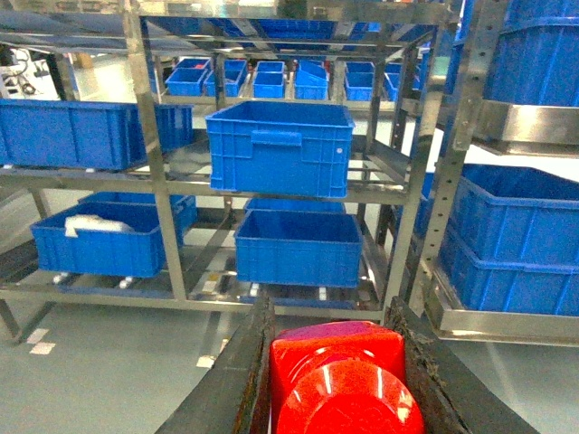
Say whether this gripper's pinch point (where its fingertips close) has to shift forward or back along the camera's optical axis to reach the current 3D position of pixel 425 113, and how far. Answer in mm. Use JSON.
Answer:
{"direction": "forward", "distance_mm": 718}

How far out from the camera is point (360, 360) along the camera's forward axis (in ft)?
0.239

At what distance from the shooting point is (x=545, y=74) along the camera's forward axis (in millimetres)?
700

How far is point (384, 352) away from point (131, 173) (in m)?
1.112

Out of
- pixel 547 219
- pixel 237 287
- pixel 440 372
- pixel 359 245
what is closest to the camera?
pixel 440 372

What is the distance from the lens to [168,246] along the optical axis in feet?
3.382

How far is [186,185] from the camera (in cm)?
92.7

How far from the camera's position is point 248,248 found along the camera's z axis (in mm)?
1172

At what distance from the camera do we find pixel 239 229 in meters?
1.238

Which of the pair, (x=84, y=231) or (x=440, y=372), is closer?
(x=440, y=372)

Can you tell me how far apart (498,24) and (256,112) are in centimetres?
67.9

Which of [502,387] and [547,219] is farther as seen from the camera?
[502,387]

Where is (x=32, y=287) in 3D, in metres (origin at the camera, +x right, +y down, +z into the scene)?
(-0.845, 0.198, 1.175)

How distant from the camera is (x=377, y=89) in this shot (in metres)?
1.452

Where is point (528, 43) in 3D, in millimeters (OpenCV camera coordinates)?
(458, -357, 700)

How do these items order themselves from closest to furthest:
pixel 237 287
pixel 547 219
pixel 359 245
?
pixel 547 219 → pixel 359 245 → pixel 237 287

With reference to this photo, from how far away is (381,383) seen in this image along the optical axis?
0.068 metres

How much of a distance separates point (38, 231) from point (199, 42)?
805 millimetres

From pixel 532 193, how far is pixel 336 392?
1253mm

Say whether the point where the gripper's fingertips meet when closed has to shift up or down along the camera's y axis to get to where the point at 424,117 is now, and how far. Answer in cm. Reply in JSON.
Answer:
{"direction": "up", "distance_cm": 27.4}

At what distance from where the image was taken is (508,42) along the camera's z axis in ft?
2.537

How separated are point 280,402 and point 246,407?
0.014m

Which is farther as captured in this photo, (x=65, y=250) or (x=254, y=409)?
(x=65, y=250)

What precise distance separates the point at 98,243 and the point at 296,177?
2.538 feet

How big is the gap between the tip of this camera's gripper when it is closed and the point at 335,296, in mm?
1126

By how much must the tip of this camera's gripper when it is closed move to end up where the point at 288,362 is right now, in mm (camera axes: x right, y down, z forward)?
(-10, 6, -24)

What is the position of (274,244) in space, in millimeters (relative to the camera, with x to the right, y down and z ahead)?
(-61, 57, 1158)
